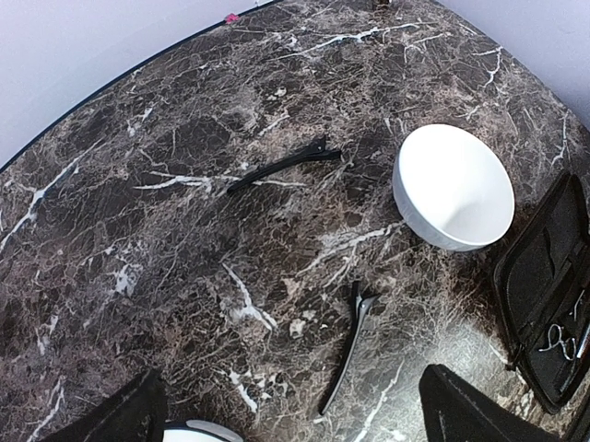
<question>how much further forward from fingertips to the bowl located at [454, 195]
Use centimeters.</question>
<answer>21.2 cm.</answer>
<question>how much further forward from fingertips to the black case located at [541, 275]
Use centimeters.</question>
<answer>15.0 cm.</answer>
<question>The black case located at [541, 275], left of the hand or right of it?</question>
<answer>Right.</answer>
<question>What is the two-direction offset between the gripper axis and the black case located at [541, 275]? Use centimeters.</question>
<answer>26.5 cm right; 6.8 cm down.</answer>
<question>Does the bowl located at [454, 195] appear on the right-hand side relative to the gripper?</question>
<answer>Yes.</answer>
